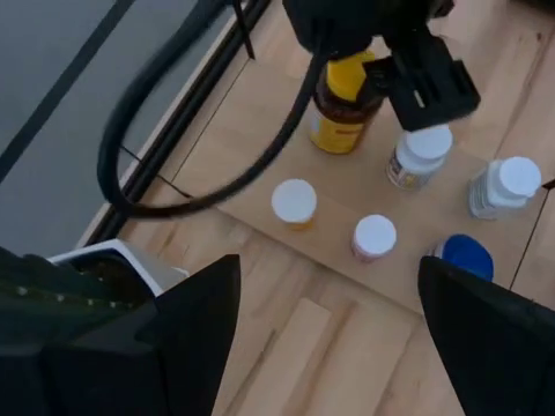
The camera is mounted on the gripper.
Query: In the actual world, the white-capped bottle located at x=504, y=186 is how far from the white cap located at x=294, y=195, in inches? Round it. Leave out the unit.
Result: 8
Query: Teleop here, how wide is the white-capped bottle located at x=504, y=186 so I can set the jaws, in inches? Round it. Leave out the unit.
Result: 2
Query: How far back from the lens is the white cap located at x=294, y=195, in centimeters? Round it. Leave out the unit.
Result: 37
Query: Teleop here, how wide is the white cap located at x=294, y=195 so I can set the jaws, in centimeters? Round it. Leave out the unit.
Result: 4
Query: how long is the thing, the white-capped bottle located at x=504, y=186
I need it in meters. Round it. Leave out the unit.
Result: 0.08
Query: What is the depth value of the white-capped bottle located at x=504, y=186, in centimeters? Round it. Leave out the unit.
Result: 35
